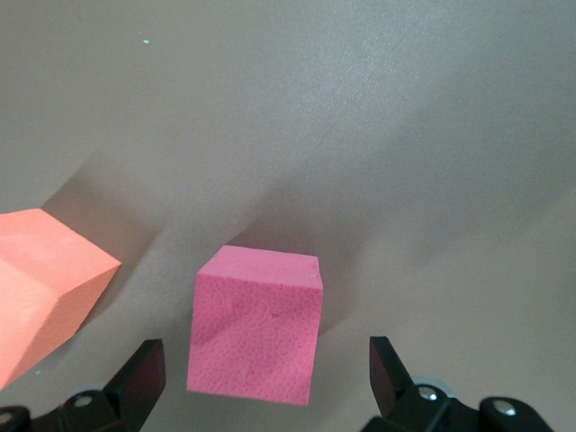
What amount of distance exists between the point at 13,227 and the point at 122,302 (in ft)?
0.246

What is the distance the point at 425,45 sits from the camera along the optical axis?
20.1 centimetres

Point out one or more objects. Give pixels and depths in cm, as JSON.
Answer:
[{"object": "loose red block", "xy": [256, 325], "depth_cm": 16.3}]

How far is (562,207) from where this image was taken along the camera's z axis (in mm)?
212

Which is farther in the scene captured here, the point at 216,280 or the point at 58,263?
the point at 58,263

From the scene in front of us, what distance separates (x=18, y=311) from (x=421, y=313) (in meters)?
0.222

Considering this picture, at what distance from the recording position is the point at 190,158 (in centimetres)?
21.1

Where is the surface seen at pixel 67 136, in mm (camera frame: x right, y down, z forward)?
(-136, -50, 211)

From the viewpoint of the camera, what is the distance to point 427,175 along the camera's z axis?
0.211 metres

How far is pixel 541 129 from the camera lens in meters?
0.206

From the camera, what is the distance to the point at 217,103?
8.14 inches

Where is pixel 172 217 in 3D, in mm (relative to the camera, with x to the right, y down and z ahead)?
(-73, 0, 216)

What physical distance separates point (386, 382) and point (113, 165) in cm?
19.1

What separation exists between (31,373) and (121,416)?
177mm

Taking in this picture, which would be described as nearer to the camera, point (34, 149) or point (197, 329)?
point (197, 329)

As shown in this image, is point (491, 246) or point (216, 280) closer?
point (216, 280)

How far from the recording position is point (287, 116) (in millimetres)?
207

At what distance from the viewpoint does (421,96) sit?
8.05 inches
